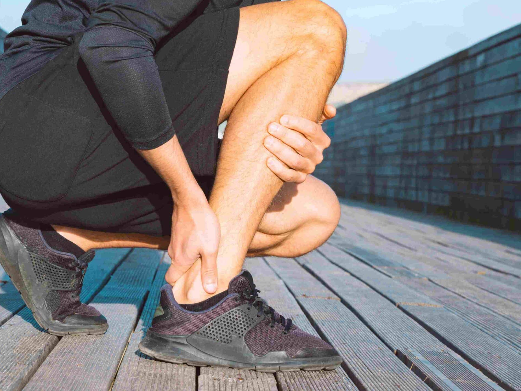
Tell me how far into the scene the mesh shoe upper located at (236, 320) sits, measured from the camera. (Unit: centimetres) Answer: 106.9 cm
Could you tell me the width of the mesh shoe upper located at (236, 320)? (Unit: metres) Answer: 0.110 m
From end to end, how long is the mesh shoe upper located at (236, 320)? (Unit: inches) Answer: 10.4 in
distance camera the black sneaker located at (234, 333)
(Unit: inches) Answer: 41.8 in
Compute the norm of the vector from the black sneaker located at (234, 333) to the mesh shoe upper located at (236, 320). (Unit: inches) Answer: 0.8 in
